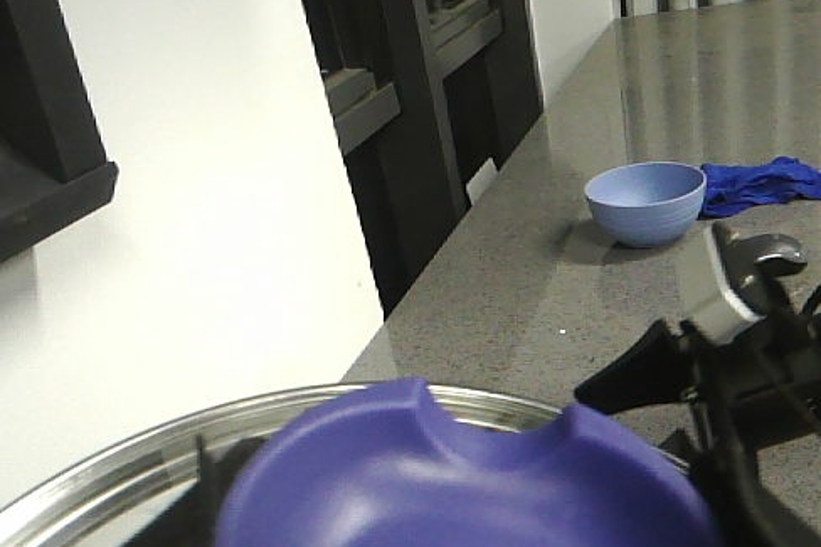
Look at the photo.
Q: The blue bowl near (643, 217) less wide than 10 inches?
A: yes
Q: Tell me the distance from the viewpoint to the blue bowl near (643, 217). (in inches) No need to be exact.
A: roughly 37 inches
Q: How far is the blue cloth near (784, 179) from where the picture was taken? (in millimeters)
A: roughly 1054 millimeters
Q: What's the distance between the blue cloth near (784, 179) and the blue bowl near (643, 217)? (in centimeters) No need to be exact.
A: roughly 23 centimeters
